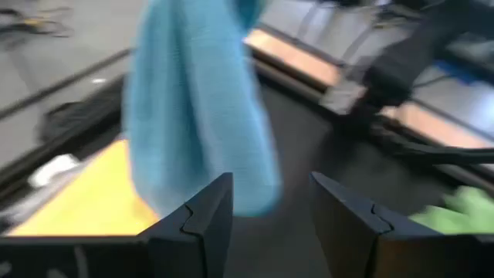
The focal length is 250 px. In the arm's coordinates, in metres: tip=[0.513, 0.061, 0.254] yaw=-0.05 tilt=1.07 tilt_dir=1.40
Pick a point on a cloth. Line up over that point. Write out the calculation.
Cloth: at (465, 217)
Where the gripper would land: below the picture
Gap right in the picture ≈ 0.327 m
Gap up in the picture ≈ 0.083 m
Picture right, in the arm's axes = (cos(yaw), sin(yaw)) = (cos(-0.05), sin(-0.05)) = (0.999, -0.050)
Picture up, in the arm's axes = (-sin(yaw), cos(yaw)) = (0.050, 0.999)
Move = gap right * picture right + gap up * picture up = 0.327 * (0.999, -0.050) + 0.083 * (0.050, 0.999) = (0.331, 0.067) m
New position = tip + move = (0.513, 0.061) + (0.331, 0.067) = (0.844, 0.128) m
Length of the move = sqrt(0.331^2 + 0.067^2) = 0.338 m
Lined up before the move (within 0.02 m)? 0.338 >= 0.02, so no
